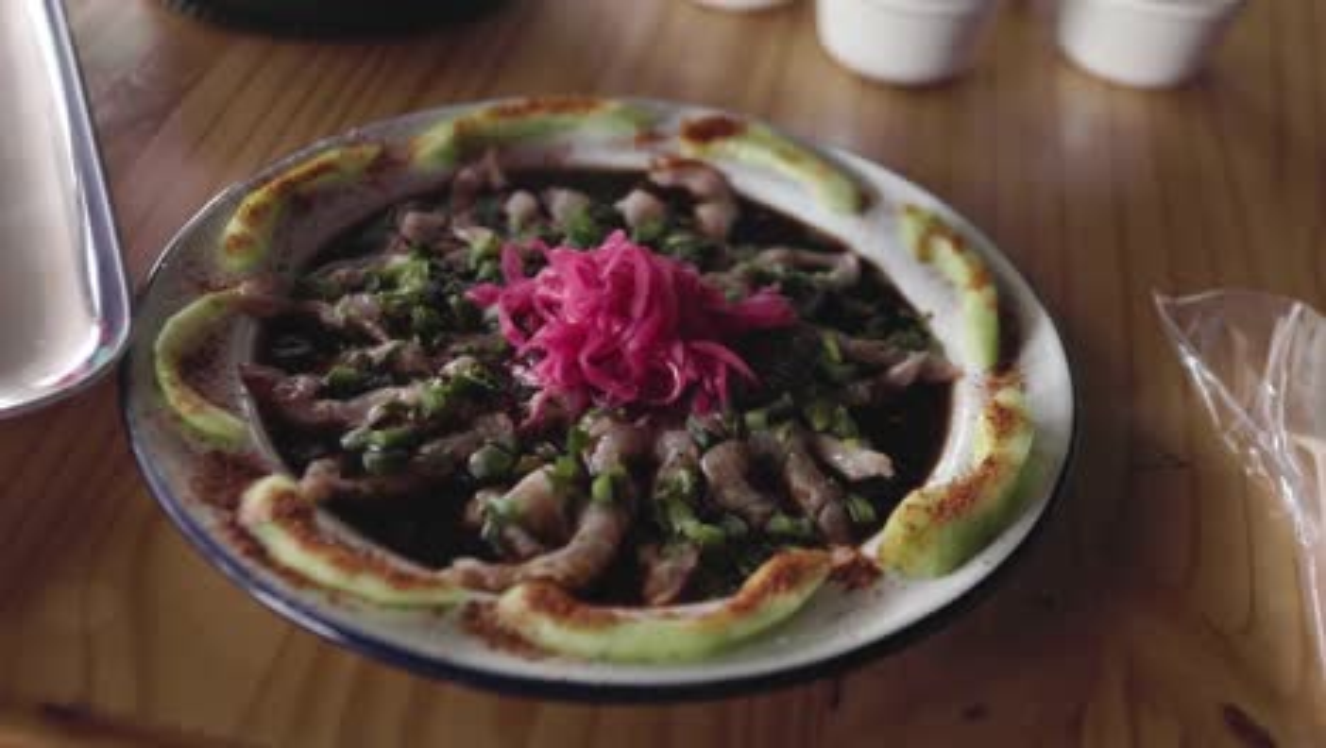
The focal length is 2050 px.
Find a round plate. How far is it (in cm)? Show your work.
Position in the image: (607, 681)
Opposite edges: (131, 434), (1066, 460)
Apparent size = sqrt((1066 - 131)^2 + (460 - 434)^2) = 935 px
True size ≈ 24.9 cm
Distance from the camera = focal length * true size / apparent size = 2050 * 24.9 / 935 = 54.6 cm
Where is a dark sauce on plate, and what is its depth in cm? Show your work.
Position in the image: (443, 505)
Opposite edges: (267, 420), (947, 386)
Apparent size = sqrt((947 - 267)^2 + (420 - 386)^2) = 681 px
True size ≈ 20.5 cm
Distance from the camera = focal length * true size / apparent size = 2050 * 20.5 / 681 = 61.7 cm
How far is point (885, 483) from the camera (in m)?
0.60
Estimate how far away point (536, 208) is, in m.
0.68
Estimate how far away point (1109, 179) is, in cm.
78.0
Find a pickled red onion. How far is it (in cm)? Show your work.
Position in the image: (624, 327)
Opposite edges: (471, 298), (789, 324)
Apparent size = sqrt((789 - 471)^2 + (324 - 298)^2) = 319 px
True size ≈ 9.5 cm
Distance from the camera = focal length * true size / apparent size = 2050 * 9.5 / 319 = 61.1 cm
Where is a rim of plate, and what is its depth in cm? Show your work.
Position in the image: (562, 684)
Opposite edges: (137, 463), (1046, 505)
Apparent size = sqrt((1046 - 137)^2 + (505 - 463)^2) = 910 px
True size ≈ 23.3 cm
Distance from the camera = focal length * true size / apparent size = 2050 * 23.3 / 910 = 52.5 cm
